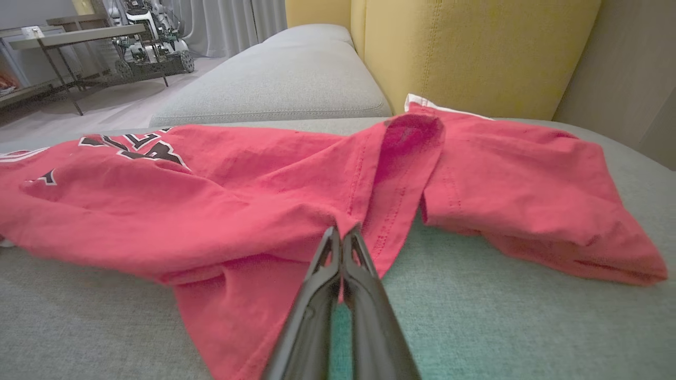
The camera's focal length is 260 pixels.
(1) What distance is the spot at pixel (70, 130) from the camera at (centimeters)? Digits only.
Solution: 143.0
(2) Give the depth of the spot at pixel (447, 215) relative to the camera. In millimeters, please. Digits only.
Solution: 147
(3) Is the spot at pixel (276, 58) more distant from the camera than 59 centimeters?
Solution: yes
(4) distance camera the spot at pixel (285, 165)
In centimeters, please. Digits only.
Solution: 20.4
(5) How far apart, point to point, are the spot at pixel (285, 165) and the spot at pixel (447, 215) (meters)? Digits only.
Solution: 0.121
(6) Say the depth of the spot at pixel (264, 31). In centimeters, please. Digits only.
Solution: 315.6
